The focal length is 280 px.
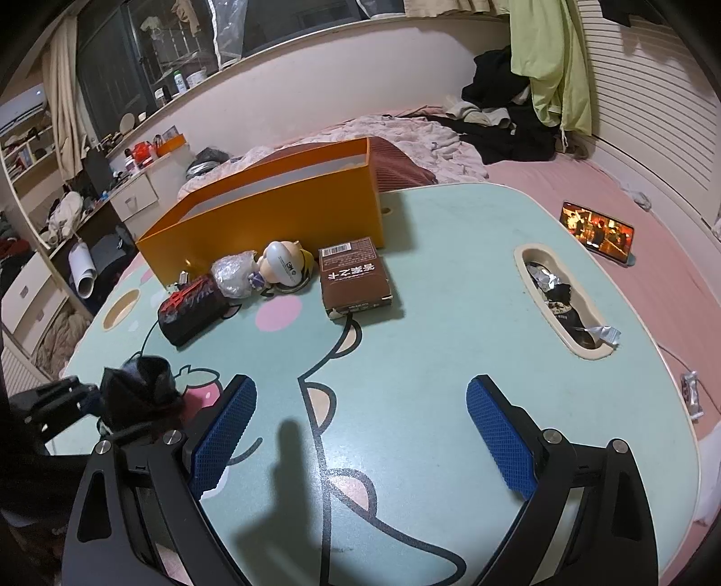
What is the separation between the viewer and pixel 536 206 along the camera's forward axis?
0.214 meters

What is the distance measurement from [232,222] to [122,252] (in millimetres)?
1648

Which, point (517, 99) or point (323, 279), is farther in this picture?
point (517, 99)

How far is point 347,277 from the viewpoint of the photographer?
0.162 meters

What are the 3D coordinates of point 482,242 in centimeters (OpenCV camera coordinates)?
(9.3, -4.5, 19.1)

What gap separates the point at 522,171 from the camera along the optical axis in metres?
0.597

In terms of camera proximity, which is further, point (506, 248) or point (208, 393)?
point (506, 248)

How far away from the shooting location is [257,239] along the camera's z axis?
0.207 meters

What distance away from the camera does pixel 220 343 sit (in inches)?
6.91

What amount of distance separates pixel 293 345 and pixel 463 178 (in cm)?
50.1

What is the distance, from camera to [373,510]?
0.086 m

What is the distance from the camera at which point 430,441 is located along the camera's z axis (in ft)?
0.339

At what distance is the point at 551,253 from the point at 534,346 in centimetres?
8.9

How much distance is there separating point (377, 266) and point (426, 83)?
4.352 feet

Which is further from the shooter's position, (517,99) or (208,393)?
(517,99)

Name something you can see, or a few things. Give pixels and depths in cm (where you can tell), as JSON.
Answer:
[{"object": "pink-sheeted bed", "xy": [631, 212]}, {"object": "rumpled quilt", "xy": [406, 131], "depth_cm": 84.4}]

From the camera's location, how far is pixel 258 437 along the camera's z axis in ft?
0.394

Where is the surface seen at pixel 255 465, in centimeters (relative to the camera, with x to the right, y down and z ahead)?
(-4.9, 7.8, 10.9)
